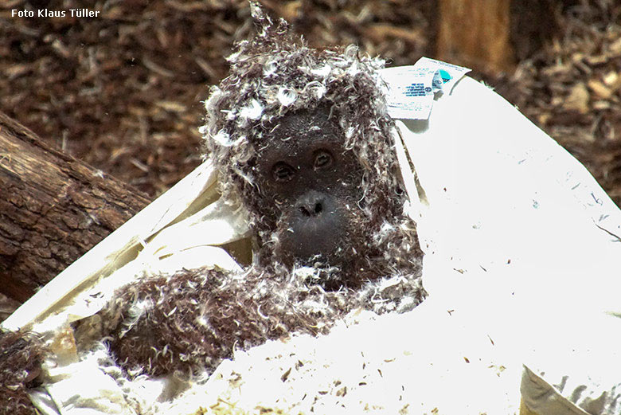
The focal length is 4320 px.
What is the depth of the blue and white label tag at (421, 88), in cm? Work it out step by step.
Endpoints: (381, 71), (471, 70)
Actual size ≈ 11.3 cm
Apparent size = √((471 - 381)² + (71 - 70)²) = 90 px
Distance from the camera = focal length × actual size / apparent size = 4320 × 11.3 / 90 = 542.4 cm
